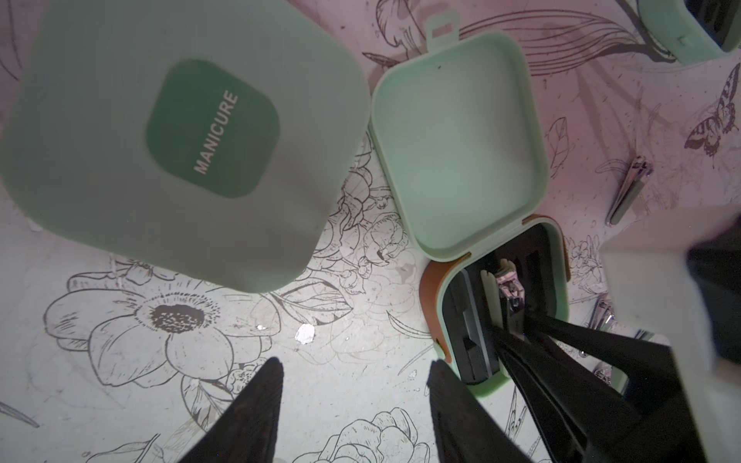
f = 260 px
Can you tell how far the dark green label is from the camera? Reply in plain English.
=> Estimated at 3.8 inches.
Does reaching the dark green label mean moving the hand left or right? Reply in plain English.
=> Left, as far as I can tell.
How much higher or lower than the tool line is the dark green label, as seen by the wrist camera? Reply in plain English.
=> I'd say 3.0 inches up.
